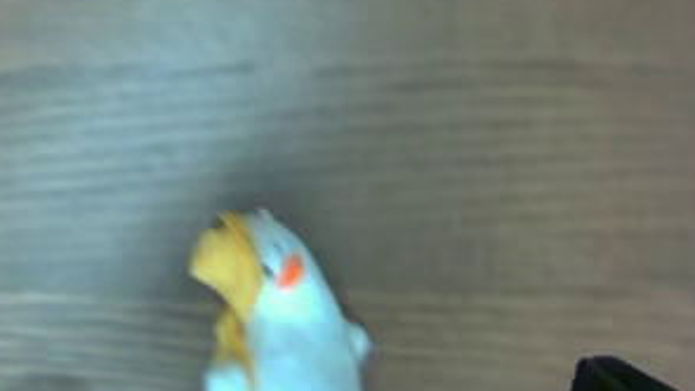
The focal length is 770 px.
What is the depth value of the spot at (300, 288)? Answer in a sentence. The depth of the spot at (300, 288) is 36.3cm.
What is the depth value of the spot at (43, 45)? Answer in a sentence. The depth of the spot at (43, 45) is 37.2cm.
What is the depth value of the spot at (356, 300)? Answer in a sentence. The depth of the spot at (356, 300) is 41.2cm.
What is the depth value of the spot at (611, 170)? Answer in a sentence. The depth of the spot at (611, 170) is 43.3cm.
